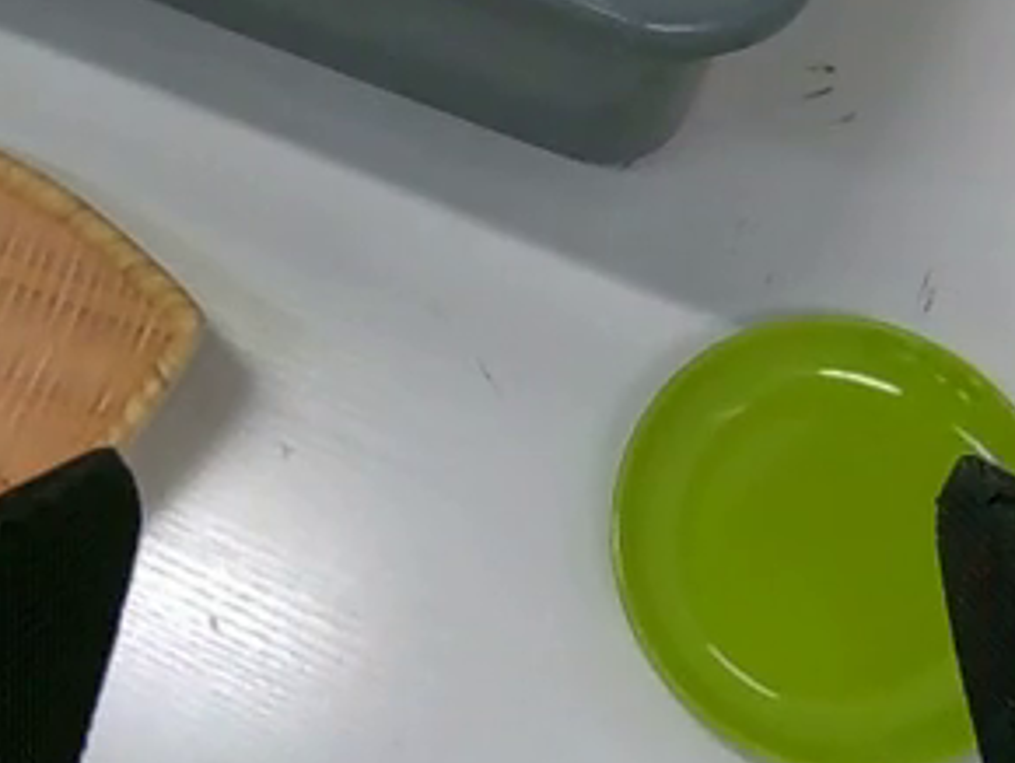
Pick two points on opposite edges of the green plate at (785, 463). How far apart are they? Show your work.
Real size ≈ 14.7 cm
Edge pixels: (749, 750), (888, 328)
Size in the image = √((888 - 749)² + (750 - 328)²) = 444 px
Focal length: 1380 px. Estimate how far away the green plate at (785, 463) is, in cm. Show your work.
Depth = focal length · real size / size in the image = 1380 · 14.7 / 444 = 45.7 cm
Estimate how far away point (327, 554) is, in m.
0.444
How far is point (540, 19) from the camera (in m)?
0.367
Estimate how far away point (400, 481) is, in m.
0.454
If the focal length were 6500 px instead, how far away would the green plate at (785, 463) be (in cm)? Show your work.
Depth = focal length · real size / size in the image = 6500 · 14.7 / 444 = 215.2 cm
